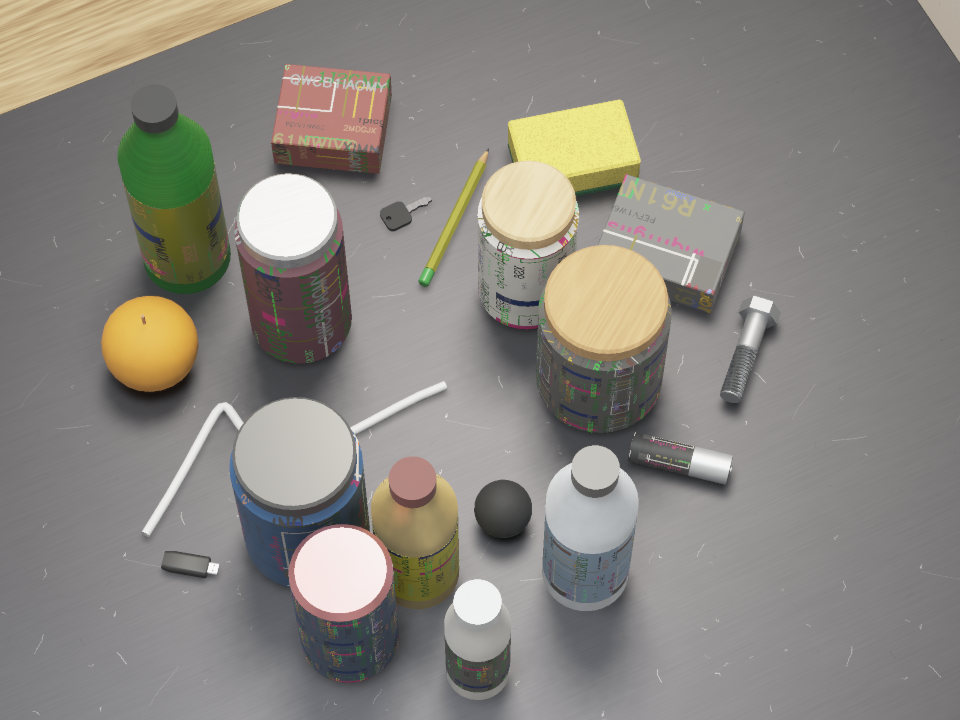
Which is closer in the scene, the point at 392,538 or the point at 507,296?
the point at 392,538

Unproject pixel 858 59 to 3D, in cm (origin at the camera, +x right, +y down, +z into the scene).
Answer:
(28.8, -22.9, 185.5)

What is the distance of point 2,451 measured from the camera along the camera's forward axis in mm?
1707

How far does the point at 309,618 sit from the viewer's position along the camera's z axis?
5.041 ft

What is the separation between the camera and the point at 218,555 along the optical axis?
167.1 cm

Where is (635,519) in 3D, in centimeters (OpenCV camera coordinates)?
(10.0, 10.2, 156.1)

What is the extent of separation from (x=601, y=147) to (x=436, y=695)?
1.399 ft

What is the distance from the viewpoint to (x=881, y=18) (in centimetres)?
187.2

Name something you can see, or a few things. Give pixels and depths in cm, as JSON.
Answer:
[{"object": "bottle", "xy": [589, 530], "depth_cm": 154.0}, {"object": "plug", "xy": [188, 564], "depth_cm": 165.9}]

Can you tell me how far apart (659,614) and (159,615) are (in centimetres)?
33.9

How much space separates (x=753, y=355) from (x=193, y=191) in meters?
0.41

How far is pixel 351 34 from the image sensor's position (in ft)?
6.12

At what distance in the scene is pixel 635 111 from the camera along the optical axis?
183.4 cm

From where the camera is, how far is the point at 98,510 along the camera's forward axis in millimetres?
1686

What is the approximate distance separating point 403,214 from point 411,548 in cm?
32.5

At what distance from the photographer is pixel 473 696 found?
5.308 ft

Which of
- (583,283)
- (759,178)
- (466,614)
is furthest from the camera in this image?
(759,178)

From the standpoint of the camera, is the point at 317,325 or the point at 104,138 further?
the point at 104,138
